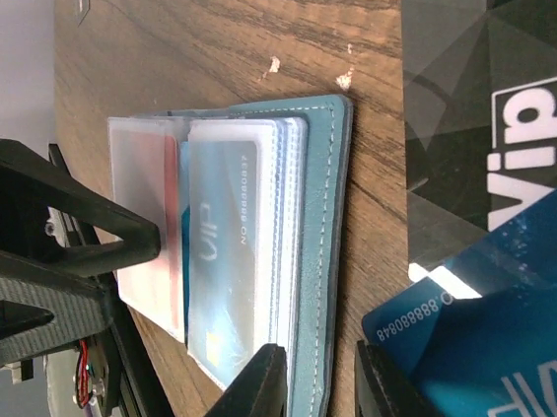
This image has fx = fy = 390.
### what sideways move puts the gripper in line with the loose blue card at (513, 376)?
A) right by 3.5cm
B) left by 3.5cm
A)

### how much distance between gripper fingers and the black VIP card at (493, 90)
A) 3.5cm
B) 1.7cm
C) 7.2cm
C)

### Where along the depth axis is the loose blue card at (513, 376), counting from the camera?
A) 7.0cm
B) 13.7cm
A)

